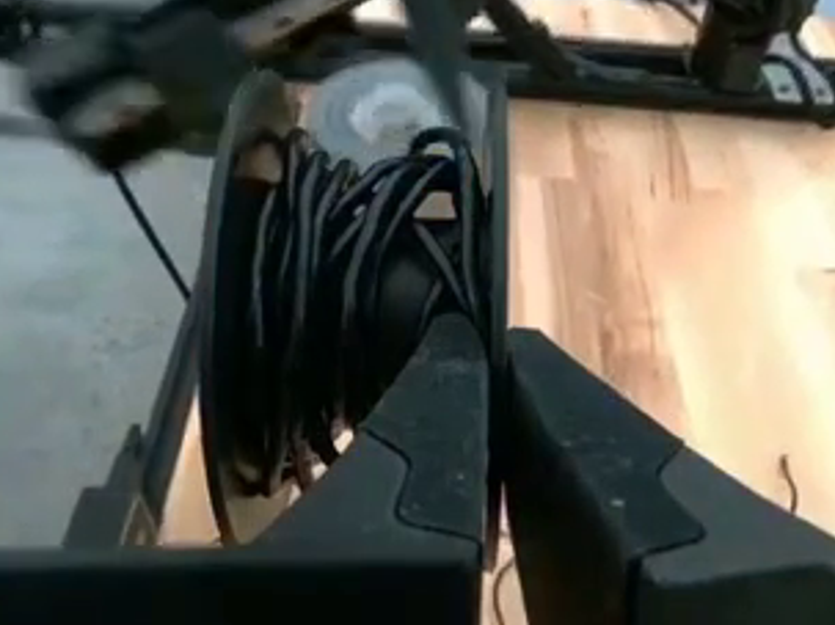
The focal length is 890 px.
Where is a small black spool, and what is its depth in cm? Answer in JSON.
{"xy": [290, 392], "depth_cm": 11.9}
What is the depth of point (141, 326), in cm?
149.5
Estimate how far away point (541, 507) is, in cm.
8.1
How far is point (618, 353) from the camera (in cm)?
52.5
